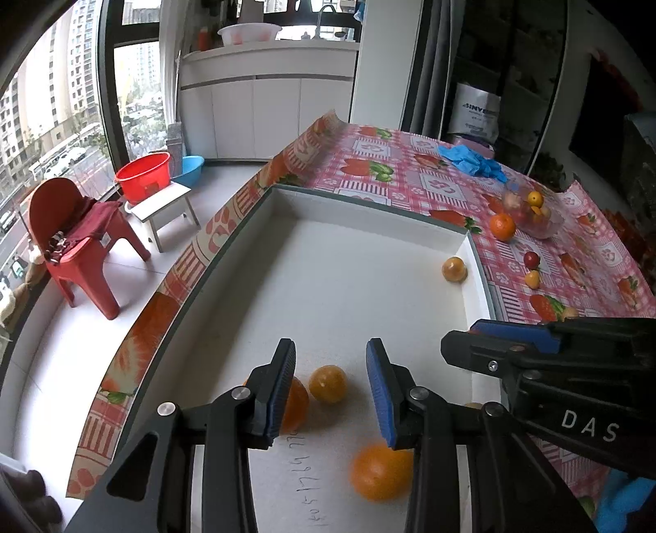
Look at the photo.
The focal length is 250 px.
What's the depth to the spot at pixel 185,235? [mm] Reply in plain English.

The estimated depth of the spot at pixel 185,235 from the camera is 1066 millimeters.

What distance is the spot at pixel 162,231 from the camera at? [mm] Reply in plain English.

The distance between the camera and the spot at pixel 162,231 comes out to 1076 millimeters.

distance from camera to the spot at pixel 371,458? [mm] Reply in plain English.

In camera coordinates, the spot at pixel 371,458 has a depth of 101 millimeters.

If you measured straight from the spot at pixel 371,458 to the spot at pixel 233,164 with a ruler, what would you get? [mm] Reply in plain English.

A string stretched from the spot at pixel 371,458 to the spot at pixel 233,164 would measure 1884 millimeters.

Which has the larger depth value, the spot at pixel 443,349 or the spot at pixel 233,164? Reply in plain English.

Given the spot at pixel 443,349 and the spot at pixel 233,164, the farther one from the lens is the spot at pixel 233,164.

